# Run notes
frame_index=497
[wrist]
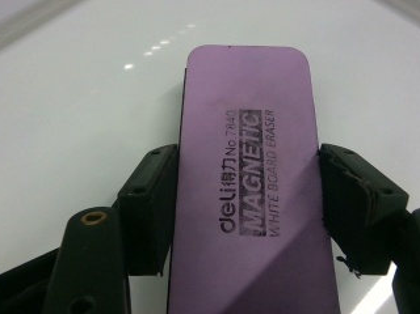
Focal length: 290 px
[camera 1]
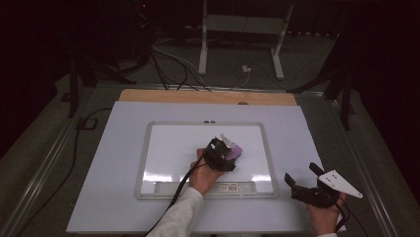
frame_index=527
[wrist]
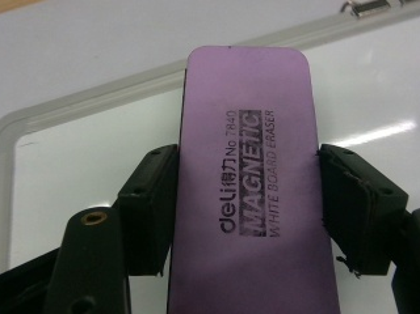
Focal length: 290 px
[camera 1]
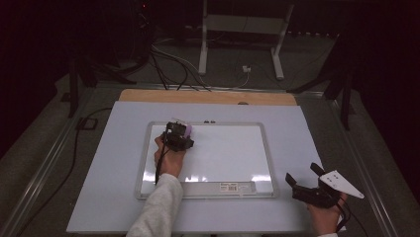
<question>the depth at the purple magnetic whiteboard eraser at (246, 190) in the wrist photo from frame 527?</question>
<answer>Roughly 8.6 cm.</answer>
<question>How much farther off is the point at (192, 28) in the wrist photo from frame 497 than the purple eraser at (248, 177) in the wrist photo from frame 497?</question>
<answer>About 7.8 cm further away.</answer>
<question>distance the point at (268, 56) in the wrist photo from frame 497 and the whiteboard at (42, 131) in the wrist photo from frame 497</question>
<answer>Around 11.5 cm.</answer>
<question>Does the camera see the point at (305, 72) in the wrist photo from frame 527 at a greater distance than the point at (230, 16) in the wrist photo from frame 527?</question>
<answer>No</answer>
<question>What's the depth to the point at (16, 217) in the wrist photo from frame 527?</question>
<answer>I'd estimate 14.5 cm.</answer>
